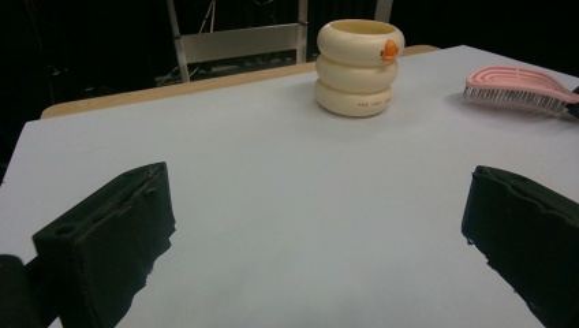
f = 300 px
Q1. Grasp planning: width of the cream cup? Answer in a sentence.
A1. It's about 9.8 cm across.

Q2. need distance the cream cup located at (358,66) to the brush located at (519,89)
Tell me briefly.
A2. About 21.7 cm.

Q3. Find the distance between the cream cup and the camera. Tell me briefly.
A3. Roughly 33.5 cm.

